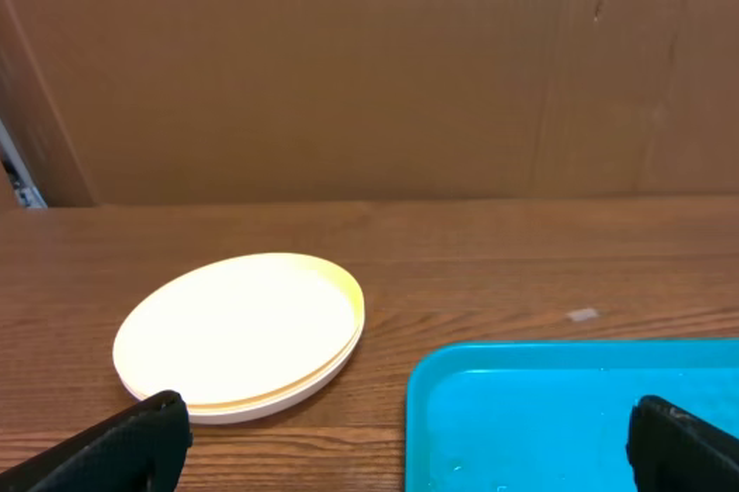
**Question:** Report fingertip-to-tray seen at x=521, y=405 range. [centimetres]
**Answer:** approx 23.9 cm

